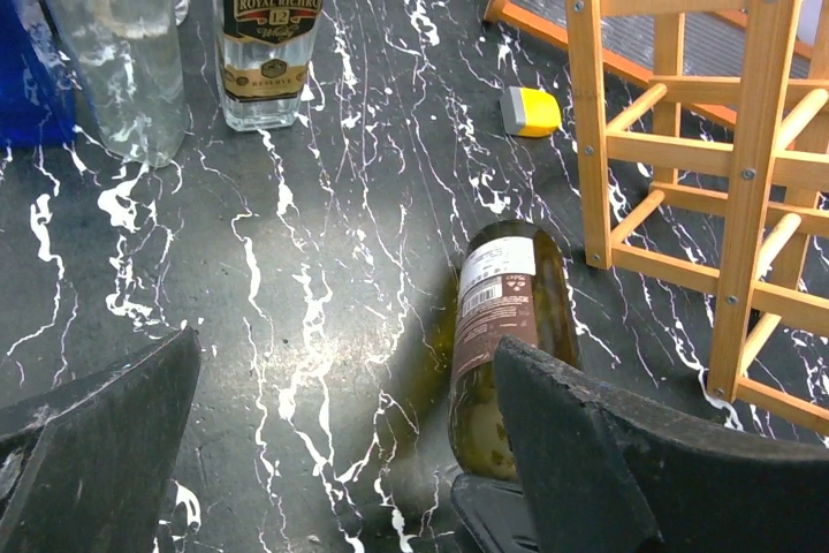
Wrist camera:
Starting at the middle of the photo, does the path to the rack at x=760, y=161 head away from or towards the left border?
away from

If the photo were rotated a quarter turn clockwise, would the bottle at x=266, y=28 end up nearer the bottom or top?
top

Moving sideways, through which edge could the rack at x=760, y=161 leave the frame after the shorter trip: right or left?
right

